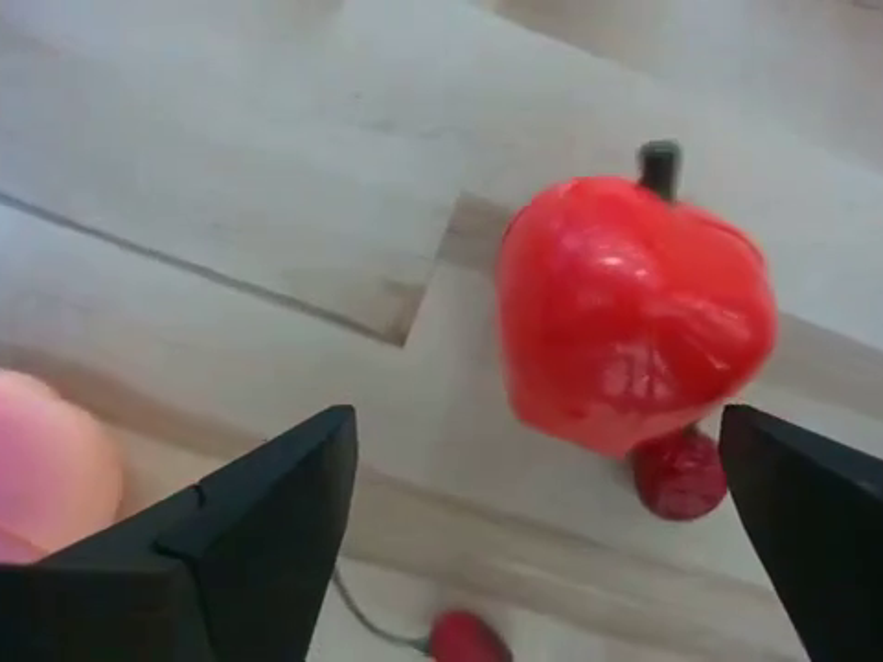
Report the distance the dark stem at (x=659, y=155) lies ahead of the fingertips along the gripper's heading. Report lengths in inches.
2.4
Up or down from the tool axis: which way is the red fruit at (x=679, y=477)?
down
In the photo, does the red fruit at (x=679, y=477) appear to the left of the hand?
No.
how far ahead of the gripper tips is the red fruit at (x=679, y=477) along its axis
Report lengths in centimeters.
2.7
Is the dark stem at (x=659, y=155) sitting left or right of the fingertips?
right
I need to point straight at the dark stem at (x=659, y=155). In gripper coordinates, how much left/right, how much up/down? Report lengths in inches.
right by 1.2; up by 1.7
